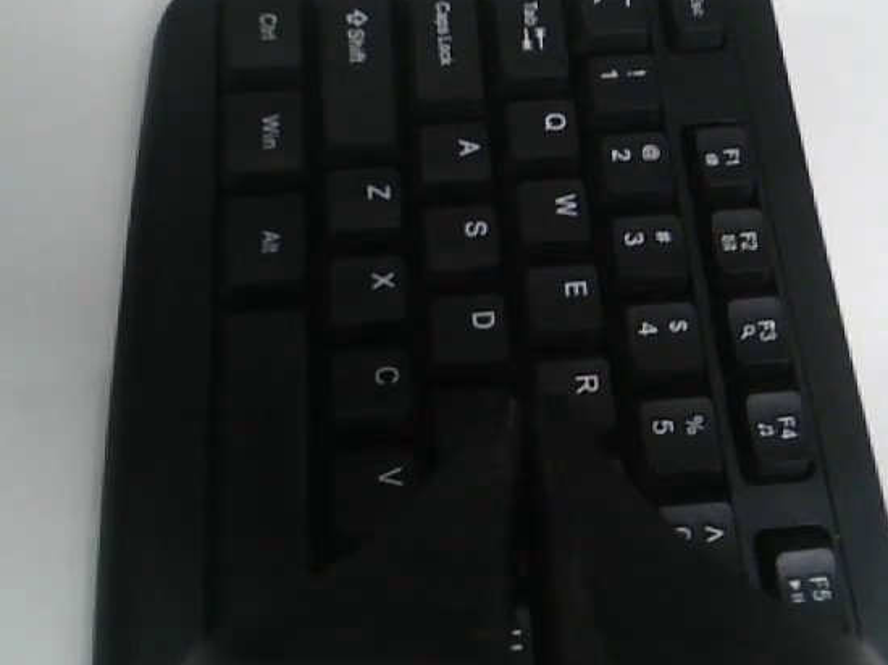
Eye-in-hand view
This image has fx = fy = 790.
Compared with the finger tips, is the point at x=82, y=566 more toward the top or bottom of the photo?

Bottom

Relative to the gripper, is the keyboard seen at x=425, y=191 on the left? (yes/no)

Yes

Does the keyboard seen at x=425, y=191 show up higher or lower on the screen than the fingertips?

Higher

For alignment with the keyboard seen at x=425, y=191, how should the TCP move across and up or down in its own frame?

Left 0.8 in and up 1.3 in

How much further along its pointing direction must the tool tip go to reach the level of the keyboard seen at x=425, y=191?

About 2.3 in

